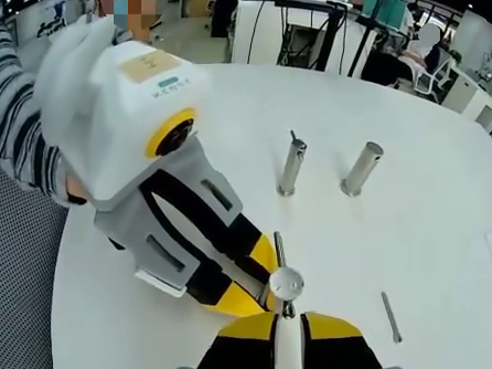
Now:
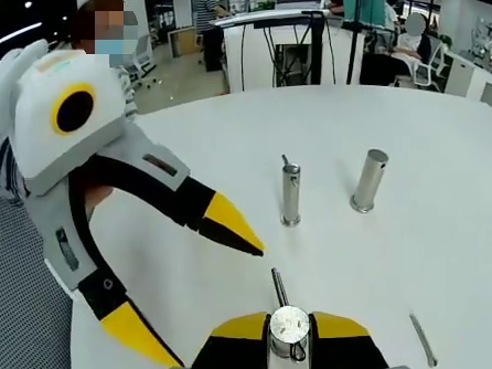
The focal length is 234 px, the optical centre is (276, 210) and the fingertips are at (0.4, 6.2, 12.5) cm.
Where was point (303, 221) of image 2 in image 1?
[296, 194]
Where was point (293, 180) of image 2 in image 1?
[299, 154]
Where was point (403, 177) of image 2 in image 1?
[393, 173]
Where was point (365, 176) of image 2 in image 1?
[359, 164]
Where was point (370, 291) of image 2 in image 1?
[349, 266]
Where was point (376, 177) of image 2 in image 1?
[369, 167]
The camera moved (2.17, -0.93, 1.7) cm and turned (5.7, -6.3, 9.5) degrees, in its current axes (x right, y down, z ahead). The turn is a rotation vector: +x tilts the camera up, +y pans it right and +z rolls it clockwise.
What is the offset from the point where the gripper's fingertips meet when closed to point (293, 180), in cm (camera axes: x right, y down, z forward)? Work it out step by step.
In image 1: (299, 154)
Lens distortion: small
Without the rotation = (299, 154) rotated by (-5.7, 6.3, -9.5) degrees = (317, 172)
Parallax in x = 317 - 293 = 24 px
Pixels from centre = 317 - 276 = 41 px
Depth = (focal length * move right - pixels from centre * move ahead) / parallax = (234 * 2.17 - 41 * 1.7) / 24 = (507.78 - 69.7) / 24 = 438.08 / 24 = 18.3 cm
Right of the camera = (x - centre x) * depth / focal length = (293 - 276) * 18.3 / 234 = 1.3 cm
Down from the camera = (y - centre y) * depth / focal length = (180 - 210) * 18.3 / 234 = -2.3 cm
Offset = (right, down, depth) - fingertips = (1.3, -2.3, 18.3) - (0.4, 6.2, 12.5) = (0.9, -8.5, 5.8) cm
If I closed now, would that point be between the fingertips? no
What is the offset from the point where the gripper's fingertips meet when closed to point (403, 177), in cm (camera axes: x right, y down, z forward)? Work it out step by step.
In image 1: (393, 173)
Lens distortion: too large to triangulate
Depth by eye: about 26.2 cm
Right of the camera: about 15.9 cm
Down from the camera: about -4.2 cm
Offset = (right, down, depth) - fingertips = (15.9, -4.2, 26.2) - (0.4, 6.2, 12.5) = (15.5, -10.4, 13.7) cm
If I closed now, would that point be between the fingertips? no
